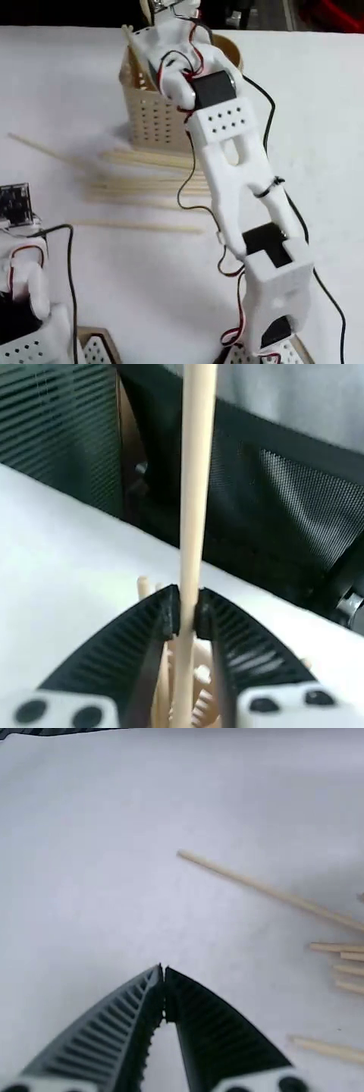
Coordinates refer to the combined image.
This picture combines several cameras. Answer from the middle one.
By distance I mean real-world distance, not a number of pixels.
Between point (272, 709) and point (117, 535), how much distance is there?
1.319 ft

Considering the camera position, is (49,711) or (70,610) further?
(70,610)

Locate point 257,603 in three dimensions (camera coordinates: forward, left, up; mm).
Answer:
(398, -88, -67)

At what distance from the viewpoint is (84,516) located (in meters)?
0.477

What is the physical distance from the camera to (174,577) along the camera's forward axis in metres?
0.424

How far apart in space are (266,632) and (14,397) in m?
0.710

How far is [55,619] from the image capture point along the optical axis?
372 mm

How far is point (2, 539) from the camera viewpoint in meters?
0.449

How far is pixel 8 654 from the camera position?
338mm

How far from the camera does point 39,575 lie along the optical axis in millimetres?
414

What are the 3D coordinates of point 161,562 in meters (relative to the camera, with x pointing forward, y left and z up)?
(0.436, 0.025, -0.022)

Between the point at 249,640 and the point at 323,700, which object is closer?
the point at 323,700

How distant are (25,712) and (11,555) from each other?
0.399 meters

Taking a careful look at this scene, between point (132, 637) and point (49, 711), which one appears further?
point (132, 637)

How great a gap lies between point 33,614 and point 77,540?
115 millimetres

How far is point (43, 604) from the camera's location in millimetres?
385

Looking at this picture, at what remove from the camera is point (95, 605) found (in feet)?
1.278
